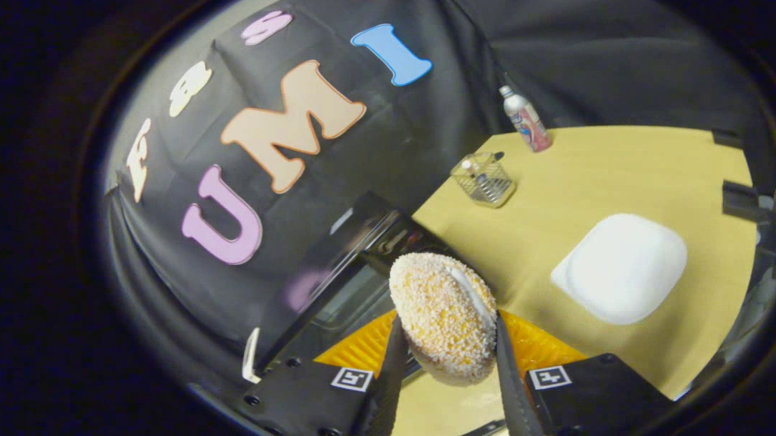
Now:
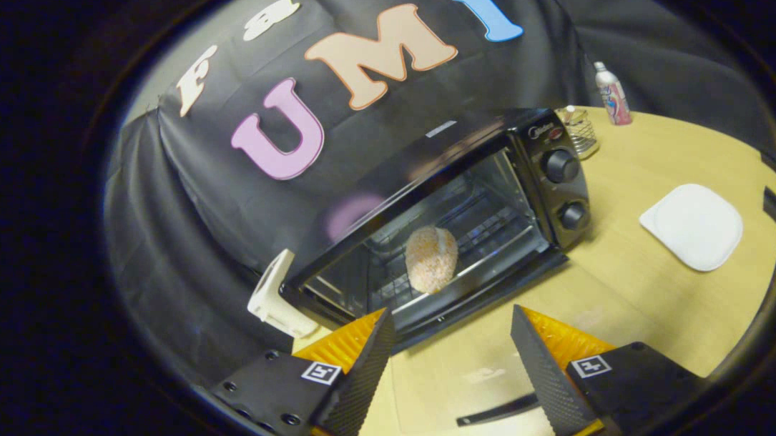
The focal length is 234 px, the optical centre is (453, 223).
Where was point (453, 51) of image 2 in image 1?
[361, 108]
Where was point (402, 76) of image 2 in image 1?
[315, 149]
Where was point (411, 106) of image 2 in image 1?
[332, 177]
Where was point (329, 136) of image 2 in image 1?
[264, 221]
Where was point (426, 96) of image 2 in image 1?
[344, 165]
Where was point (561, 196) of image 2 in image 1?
hidden
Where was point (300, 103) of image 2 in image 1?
[229, 191]
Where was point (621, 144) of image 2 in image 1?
[539, 177]
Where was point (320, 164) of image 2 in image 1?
[264, 247]
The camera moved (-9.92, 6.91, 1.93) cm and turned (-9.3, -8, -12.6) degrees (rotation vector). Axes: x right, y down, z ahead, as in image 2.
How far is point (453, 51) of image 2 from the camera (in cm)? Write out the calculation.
In image 1: (361, 108)
Lens distortion: too large to triangulate
Depth by eye ~ 50.1 cm
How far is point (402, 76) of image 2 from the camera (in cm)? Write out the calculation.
In image 1: (315, 149)
Lens distortion: too large to triangulate
Depth by eye ~ 51.1 cm
